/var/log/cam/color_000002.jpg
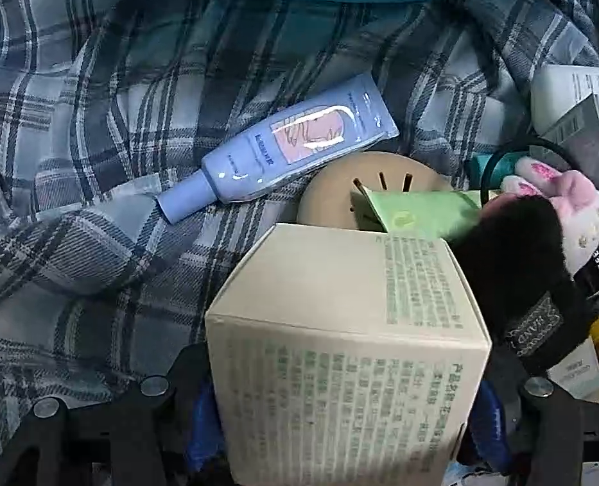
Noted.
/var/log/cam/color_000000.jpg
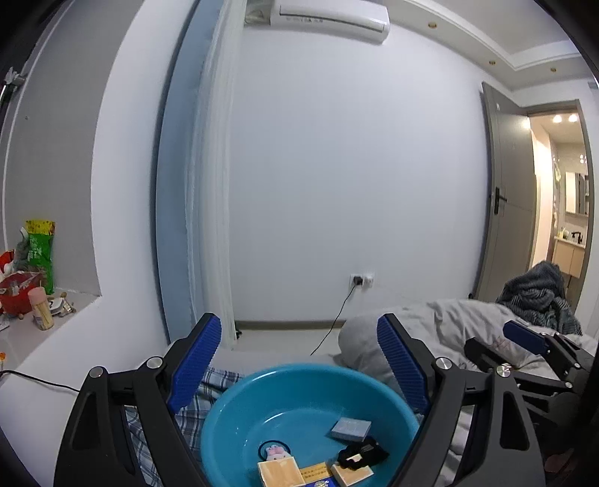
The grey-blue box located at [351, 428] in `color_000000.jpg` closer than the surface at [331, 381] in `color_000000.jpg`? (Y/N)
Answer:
Y
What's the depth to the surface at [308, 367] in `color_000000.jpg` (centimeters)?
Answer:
42.1 centimeters
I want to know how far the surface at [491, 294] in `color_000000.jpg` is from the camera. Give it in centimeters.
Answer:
148.0 centimeters
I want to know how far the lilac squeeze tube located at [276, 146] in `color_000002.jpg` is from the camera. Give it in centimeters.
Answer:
16.4 centimeters
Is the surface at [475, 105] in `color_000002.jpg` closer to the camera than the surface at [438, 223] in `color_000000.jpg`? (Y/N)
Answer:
Y
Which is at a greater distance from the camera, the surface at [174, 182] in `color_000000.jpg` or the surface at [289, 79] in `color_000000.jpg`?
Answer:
the surface at [289, 79] in `color_000000.jpg`
